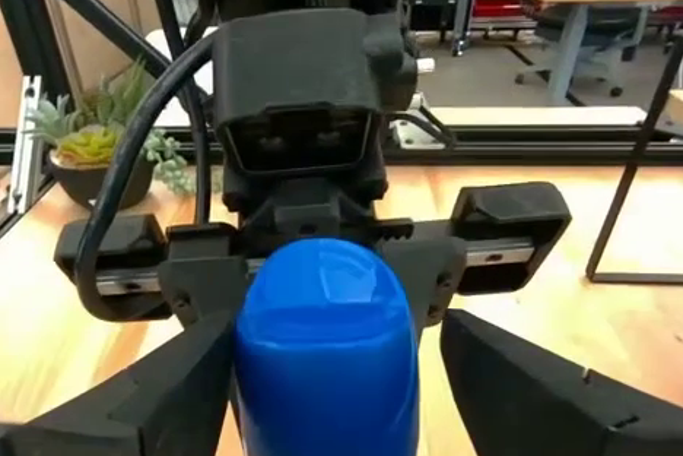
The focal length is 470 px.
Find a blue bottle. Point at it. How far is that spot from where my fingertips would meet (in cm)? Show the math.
Where the fingertips would meet: pixel (336, 327), depth ≈ 10.9 cm
Blue bottle: pixel (326, 363), depth ≈ 8.8 cm
Ahead = object depth − fingertip depth = 8.8 − 10.9 = -2.1 cm
Right of the fingertips ≈ -0.4 cm
Down from the fingertips ≈ 0.3 cm
Distance = √(ahead² + right² + down²) = √((-2.1)² + (-0.4)² + 0.3²) = 2.2 cm
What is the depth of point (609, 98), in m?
2.79
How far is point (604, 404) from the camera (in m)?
0.06
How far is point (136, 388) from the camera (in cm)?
6.8
